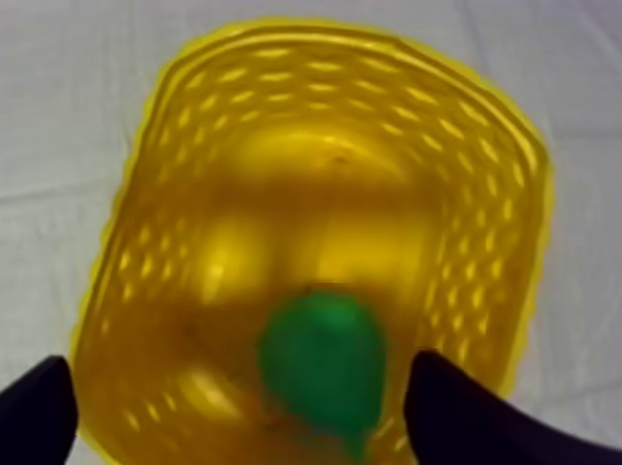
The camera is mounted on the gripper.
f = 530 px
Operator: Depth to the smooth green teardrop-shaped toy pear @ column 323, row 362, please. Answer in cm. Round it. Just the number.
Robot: 25
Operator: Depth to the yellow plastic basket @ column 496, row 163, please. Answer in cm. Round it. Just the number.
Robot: 24
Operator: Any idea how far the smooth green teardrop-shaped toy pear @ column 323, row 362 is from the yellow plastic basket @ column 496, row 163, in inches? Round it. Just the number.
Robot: 5
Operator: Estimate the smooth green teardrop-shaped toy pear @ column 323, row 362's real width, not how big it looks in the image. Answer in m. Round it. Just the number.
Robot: 0.07
